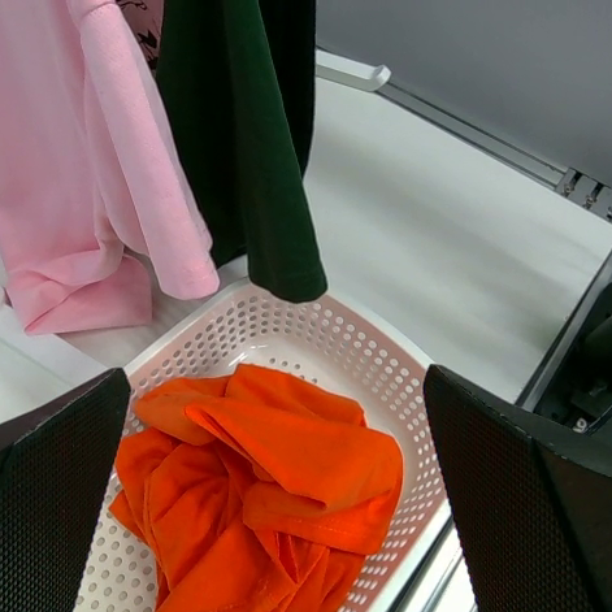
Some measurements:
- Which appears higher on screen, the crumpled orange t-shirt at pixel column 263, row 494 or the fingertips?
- the fingertips
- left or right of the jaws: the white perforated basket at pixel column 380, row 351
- right
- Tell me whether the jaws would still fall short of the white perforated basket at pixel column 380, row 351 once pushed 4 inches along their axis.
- yes
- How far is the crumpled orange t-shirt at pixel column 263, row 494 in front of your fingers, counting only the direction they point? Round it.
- 4 centimeters
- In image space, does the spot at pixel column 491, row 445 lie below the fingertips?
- yes
